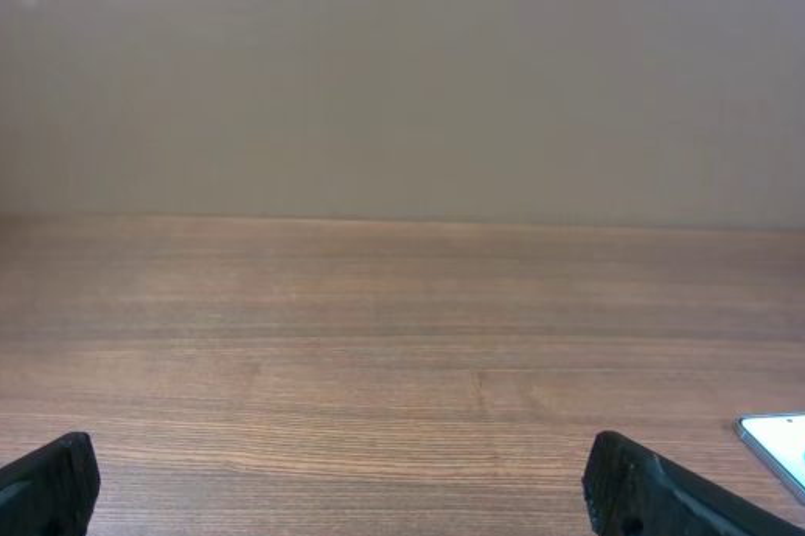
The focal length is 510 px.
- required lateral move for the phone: right
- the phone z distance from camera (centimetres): 31.0
